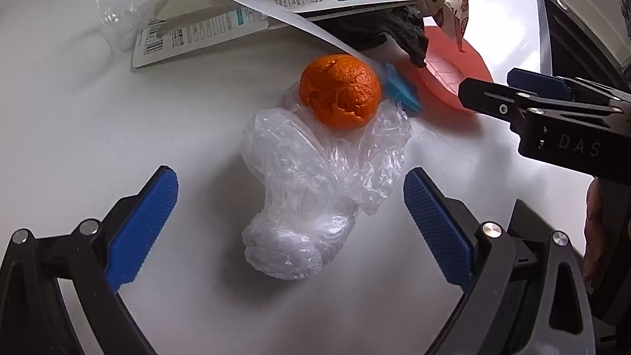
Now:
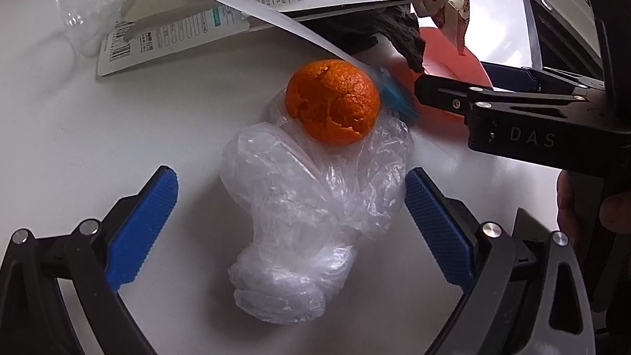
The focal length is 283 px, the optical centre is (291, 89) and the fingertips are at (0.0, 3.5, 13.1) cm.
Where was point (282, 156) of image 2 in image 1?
[290, 131]
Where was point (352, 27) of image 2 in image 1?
[360, 26]
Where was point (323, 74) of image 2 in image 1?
[331, 67]
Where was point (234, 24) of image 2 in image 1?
[256, 23]
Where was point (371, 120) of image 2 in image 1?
[372, 107]
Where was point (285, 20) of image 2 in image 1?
[299, 20]
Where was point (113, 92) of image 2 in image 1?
[146, 82]
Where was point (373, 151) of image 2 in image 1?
[374, 135]
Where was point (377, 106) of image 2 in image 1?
[378, 95]
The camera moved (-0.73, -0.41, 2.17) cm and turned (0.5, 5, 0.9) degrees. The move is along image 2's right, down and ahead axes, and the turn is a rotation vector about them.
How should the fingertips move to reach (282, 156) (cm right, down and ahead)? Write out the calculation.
Match in image 1: (290, 131)
Lens distortion: small
Without the rotation = (290, 131) rotated by (-0.5, -5, -0.9) degrees = (266, 134)
Shift in y = 134 - 156 = -22 px
Pixels from centre = 134 - 89 = 45 px
Depth = (focal length * move down - pixels from centre * move ahead) / shift = (283 * (-0.41) - 45 * 2.17) / (-22) = (-116.03 - 97.65) / (-22) = -213.68 / (-22) = 9.7 cm
Right of the camera = (x - centre x) * depth / focal length = (282 - 291) * 9.7 / 283 = -0.3 cm
Down from the camera = (y - centre y) * depth / focal length = (156 - 89) * 9.7 / 283 = 2.3 cm
From the fingertips = (right, down, depth) - fingertips = (-0.3, 2.3, 9.7) - (0.0, 3.5, 13.1) = (-0.3, -1.2, -3.4) cm
Between the fingers? no
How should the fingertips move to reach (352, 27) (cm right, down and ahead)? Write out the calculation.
Match in image 1: (360, 26)
Lens distortion: small
Without the rotation = (360, 26) rotated by (-0.5, -5, -0.9) degrees = (333, 29)
Shift in x = 333 - 352 = -19 px
Pixels from centre = 333 - 291 = 42 px
Depth = (focal length * move right - pixels from centre * move ahead) / shift = (283 * (-0.73) - 42 * 2.17) / (-19) = (-206.59 - 91.14) / (-19) = -297.73 / (-19) = 15.7 cm
Right of the camera ≈ 3.5 cm
Down from the camera ≈ -3.6 cm
From the fingertips = (right, down, depth) - fingertips = (3.5, -3.6, 15.7) - (0.0, 3.5, 13.1) = (3.5, -7.1, 2.6) cm
Between the fingers? no
